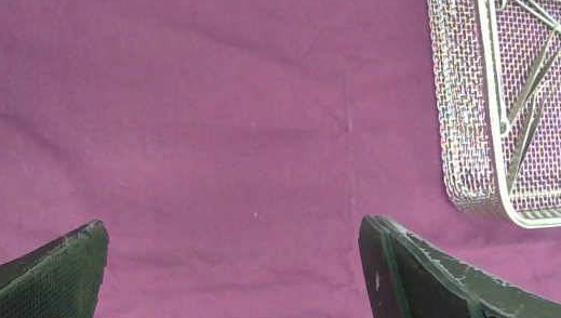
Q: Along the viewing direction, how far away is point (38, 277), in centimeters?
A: Point (38, 277) sits about 9.6 centimeters away.
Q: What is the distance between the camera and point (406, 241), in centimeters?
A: 11.8 centimeters.
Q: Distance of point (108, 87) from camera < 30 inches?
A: Yes.
